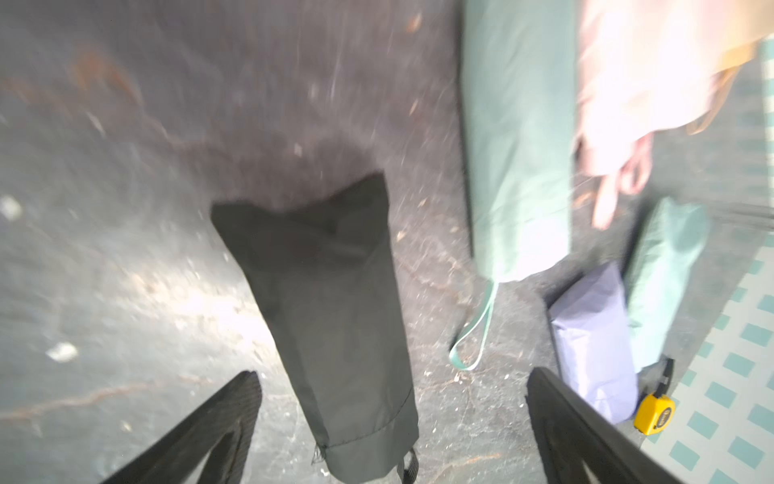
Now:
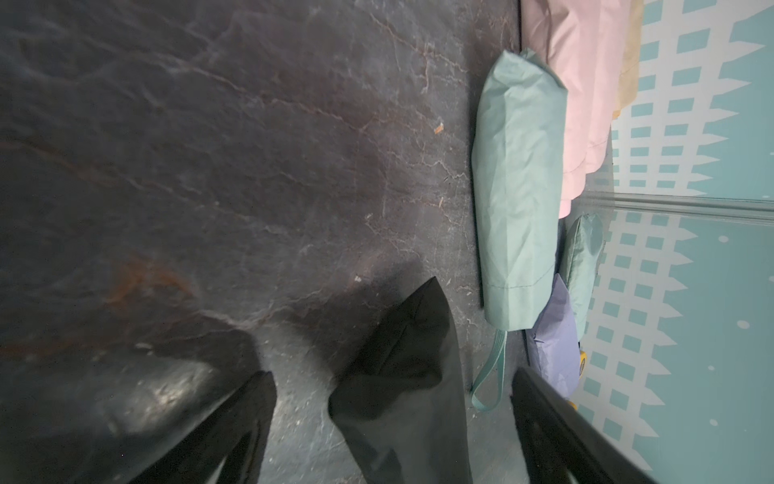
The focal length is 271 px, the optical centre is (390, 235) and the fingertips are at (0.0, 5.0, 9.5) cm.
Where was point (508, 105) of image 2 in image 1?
out of view
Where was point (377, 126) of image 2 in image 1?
[330, 1]
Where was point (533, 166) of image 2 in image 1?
[519, 65]
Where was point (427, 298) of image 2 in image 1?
[362, 184]
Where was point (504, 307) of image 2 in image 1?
[488, 248]
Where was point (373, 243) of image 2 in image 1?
[318, 120]
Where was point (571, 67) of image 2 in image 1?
out of view
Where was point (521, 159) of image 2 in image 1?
[503, 56]
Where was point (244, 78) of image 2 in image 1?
out of view
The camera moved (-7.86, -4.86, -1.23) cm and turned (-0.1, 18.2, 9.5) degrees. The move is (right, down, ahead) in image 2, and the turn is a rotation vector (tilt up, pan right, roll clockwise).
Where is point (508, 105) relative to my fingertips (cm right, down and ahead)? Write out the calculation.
Match in image 1: out of view, so can't triangulate
Depth by eye ≈ 14.8 cm
Right of the camera ≈ 6.5 cm
Down from the camera ≈ -6.6 cm
From the fingertips = (right, down, depth) - fingertips = (6.5, -6.6, 14.8) - (0.0, 5.0, 9.5) = (6.5, -11.6, 5.3) cm
Between the fingers? no
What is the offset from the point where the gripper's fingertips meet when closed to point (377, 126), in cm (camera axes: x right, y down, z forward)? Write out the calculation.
Match in image 1: (330, 1)
Lens distortion: small
Without the rotation = (330, 1) rotated by (0.1, -18.2, -9.5) degrees = (182, -15)
Shift in x = 182 - 377 = -195 px
Pixels from centre = 182 - 390 = -208 px
Depth = (focal length × move right - pixels from centre × move ahead) / shift = (271 × (-7.86) - (-208) × (-1.23)) / (-195) = (-2130.06 - 255.84) / (-195) = -2385.9 / (-195) = 12.2 cm
Right of the camera ≈ -0.6 cm
Down from the camera ≈ -4.6 cm
From the fingertips = (right, down, depth) - fingertips = (-0.6, -4.6, 12.2) - (0.0, 5.0, 9.5) = (-0.6, -9.6, 2.7) cm
Between the fingers? no
